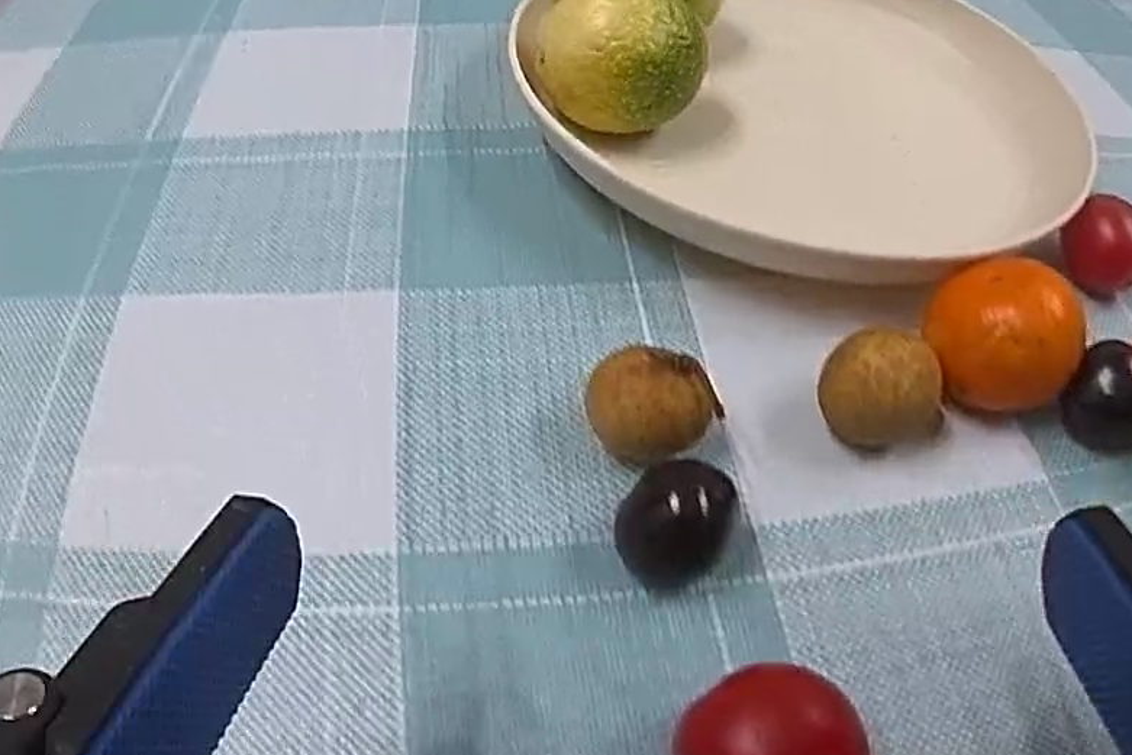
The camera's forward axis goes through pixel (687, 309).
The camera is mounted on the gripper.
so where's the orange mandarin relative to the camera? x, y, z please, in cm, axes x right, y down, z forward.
(7.8, 1.9, 19.1)
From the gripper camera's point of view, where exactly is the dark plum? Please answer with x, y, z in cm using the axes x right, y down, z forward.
(0.2, 4.8, 15.5)
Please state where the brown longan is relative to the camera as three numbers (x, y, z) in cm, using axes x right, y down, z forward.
(-0.2, 3.0, 17.1)
